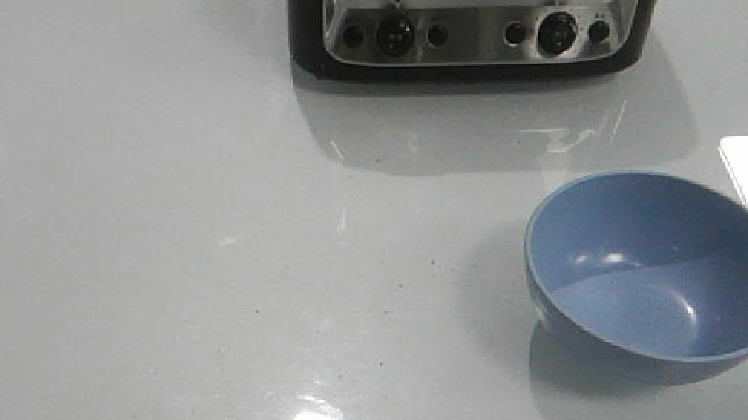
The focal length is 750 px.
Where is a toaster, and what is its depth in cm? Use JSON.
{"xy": [348, 34], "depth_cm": 53.6}
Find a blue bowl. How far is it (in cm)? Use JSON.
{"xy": [658, 279], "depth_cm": 44.2}
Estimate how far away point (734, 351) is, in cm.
34.8
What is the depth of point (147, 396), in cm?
40.1
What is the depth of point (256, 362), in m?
0.42
